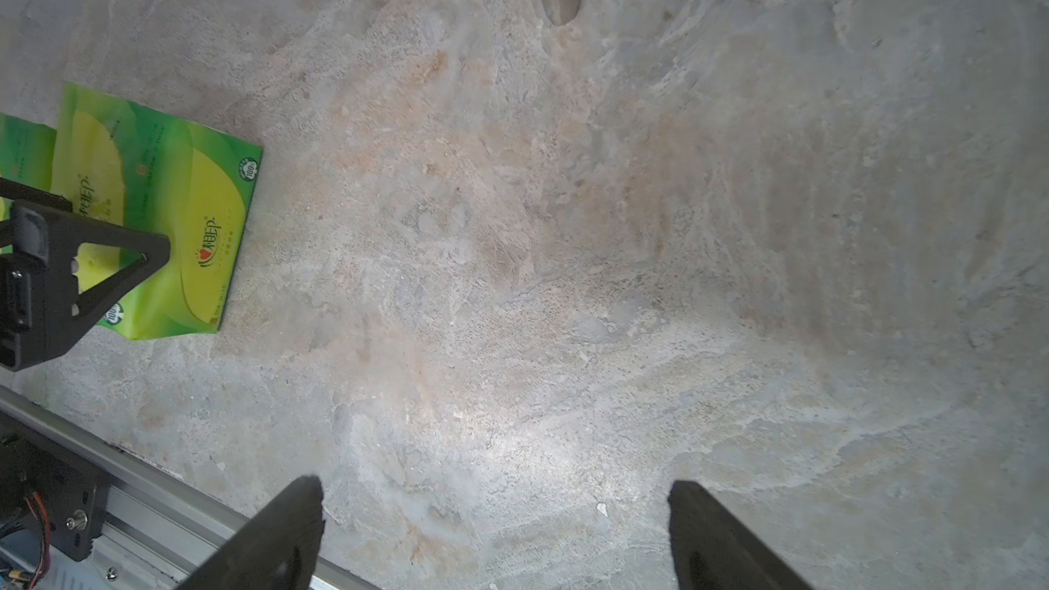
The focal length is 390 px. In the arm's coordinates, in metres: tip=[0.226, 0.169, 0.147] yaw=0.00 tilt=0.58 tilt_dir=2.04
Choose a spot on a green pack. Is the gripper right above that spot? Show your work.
Green pack: pixel (147, 171)
Where the gripper would land: (562, 378)
Gap right in the picture ≈ -0.249 m
Gap up in the picture ≈ 0.115 m
Picture right, in the arm's axes = (cos(yaw), sin(yaw)) = (cos(0.00), sin(0.00)) = (1.000, 0.000)
Picture up, in the arm's axes = (-sin(yaw), cos(yaw)) = (0.000, 1.000)
Move = gap right × picture right + gap up × picture up = -0.249 × (1.000, 0.000) + 0.115 × (0.000, 1.000) = (-0.249, 0.115) m
Target = tip + move = (0.226, 0.169) + (-0.249, 0.115) = (-0.023, 0.284) m
Length of the move = √((-0.249)² + 0.115²) = 0.274 m
Lined up (within 0.02 m)? 0.274 ≥ 0.02, so no
